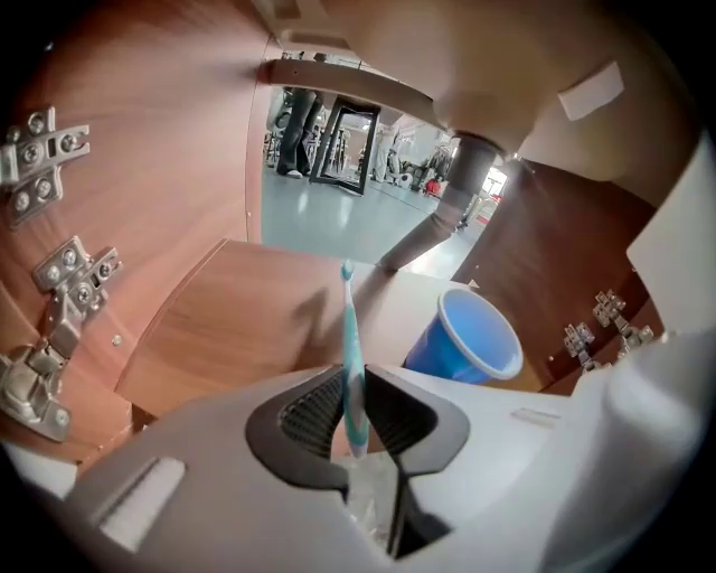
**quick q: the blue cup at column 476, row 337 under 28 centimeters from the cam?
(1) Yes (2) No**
1

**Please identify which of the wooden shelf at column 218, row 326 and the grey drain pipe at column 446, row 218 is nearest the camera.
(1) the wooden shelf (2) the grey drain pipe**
1

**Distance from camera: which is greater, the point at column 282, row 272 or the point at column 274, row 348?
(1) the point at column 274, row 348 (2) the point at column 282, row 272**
2

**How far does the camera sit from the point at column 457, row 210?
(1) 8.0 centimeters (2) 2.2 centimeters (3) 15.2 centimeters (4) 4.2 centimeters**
3

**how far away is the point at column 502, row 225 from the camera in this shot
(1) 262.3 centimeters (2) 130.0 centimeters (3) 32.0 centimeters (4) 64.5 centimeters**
3

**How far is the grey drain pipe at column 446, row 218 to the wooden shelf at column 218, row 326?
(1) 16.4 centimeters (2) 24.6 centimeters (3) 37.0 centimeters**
2

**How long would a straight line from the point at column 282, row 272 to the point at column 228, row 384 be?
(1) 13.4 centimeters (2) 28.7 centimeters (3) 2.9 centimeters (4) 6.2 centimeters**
1

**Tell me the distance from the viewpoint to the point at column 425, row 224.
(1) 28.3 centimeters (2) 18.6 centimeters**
2

